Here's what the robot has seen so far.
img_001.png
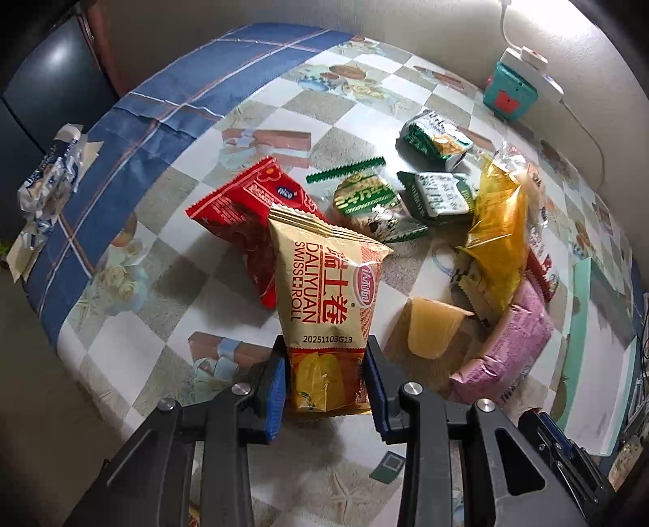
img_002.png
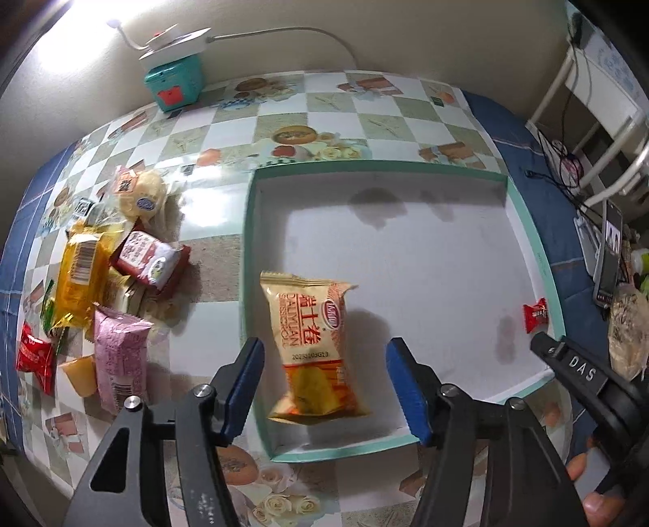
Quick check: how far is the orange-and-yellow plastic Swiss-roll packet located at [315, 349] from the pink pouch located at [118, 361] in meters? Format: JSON {"answer_m": 0.150}
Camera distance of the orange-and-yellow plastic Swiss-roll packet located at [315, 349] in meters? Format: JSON {"answer_m": 0.145}
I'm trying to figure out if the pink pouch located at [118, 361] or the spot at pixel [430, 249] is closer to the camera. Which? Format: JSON {"answer": "pink pouch located at [118, 361]"}
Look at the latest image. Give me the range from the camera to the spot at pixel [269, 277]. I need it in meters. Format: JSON {"answer_m": 0.169}
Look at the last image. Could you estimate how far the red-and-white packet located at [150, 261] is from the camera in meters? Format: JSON {"answer_m": 0.176}
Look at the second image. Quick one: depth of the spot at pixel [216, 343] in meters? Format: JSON {"answer_m": 0.184}
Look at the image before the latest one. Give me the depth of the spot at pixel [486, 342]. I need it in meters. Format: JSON {"answer_m": 0.152}
